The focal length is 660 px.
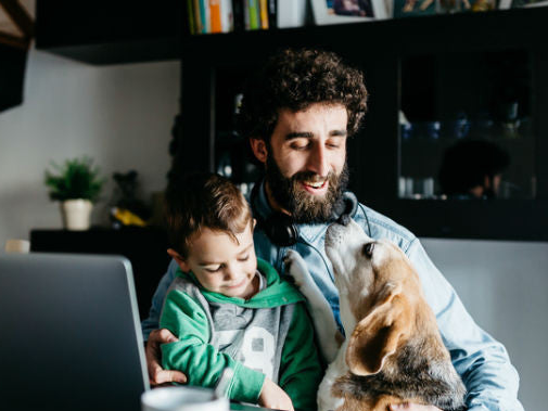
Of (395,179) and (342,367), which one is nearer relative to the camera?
(342,367)

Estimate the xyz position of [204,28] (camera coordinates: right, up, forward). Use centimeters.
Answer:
(-26, 67, 248)

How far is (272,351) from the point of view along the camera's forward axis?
4.56 feet

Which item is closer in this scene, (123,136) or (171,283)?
(171,283)

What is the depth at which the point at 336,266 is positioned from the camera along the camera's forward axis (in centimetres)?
142

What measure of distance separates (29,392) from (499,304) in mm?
1982

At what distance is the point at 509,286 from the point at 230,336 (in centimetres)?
142

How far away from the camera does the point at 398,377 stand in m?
1.31

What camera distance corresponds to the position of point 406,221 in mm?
2244

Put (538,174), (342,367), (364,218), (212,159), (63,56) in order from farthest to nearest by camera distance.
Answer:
(63,56)
(212,159)
(538,174)
(364,218)
(342,367)

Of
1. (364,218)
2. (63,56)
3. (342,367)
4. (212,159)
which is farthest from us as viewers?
(63,56)

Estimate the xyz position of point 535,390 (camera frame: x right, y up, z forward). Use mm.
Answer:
(933, -664, 2421)

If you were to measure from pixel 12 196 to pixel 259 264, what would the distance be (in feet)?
7.11

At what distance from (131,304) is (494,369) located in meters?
0.92

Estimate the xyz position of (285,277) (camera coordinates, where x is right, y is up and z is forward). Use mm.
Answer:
(26, -160, 1474)

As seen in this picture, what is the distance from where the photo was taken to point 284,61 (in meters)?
1.61

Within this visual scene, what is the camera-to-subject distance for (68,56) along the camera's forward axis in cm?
291

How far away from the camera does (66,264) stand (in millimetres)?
787

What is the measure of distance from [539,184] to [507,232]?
18 cm

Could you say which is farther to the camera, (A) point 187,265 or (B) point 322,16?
(B) point 322,16

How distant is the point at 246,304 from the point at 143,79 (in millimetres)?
1854

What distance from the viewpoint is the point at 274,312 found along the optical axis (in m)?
1.41

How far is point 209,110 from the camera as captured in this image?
8.22ft
